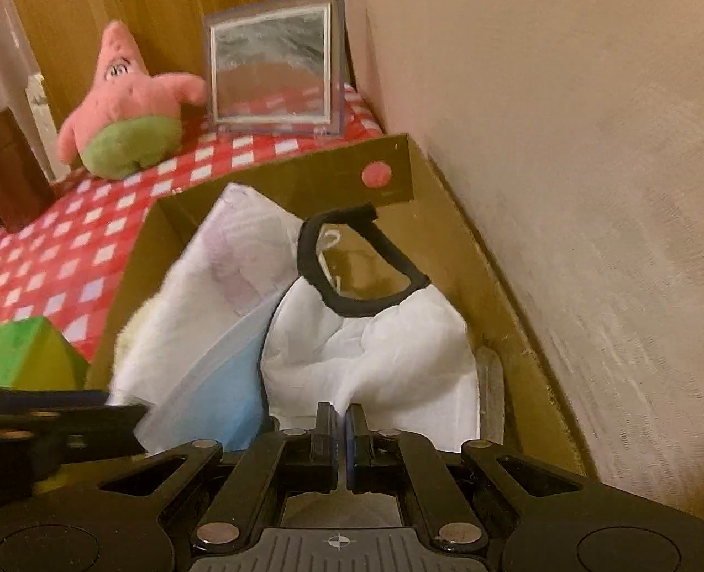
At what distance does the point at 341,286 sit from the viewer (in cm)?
28.8

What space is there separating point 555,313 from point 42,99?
1.332 m

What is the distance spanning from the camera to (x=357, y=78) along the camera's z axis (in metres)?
0.553

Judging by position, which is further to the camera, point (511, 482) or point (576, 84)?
point (576, 84)

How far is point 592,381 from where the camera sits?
0.136m

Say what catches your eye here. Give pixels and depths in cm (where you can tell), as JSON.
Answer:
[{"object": "black loop handle", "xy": [362, 307]}, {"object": "cardboard box", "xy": [284, 182], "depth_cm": 32.0}]

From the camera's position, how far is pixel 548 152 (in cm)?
13.8

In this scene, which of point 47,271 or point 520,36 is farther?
point 47,271

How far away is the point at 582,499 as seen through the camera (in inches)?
2.51

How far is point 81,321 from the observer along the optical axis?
0.322m

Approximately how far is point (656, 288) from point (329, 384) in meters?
0.122

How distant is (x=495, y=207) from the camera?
206mm

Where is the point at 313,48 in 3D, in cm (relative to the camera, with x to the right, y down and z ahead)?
(-4.1, -26.8, 40.8)

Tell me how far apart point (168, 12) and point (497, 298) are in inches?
24.62

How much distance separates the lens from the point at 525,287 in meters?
0.189

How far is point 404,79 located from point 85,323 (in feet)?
1.174

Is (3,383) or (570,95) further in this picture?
(3,383)

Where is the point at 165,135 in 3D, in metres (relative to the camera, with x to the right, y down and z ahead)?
(-0.251, -0.209, 0.495)
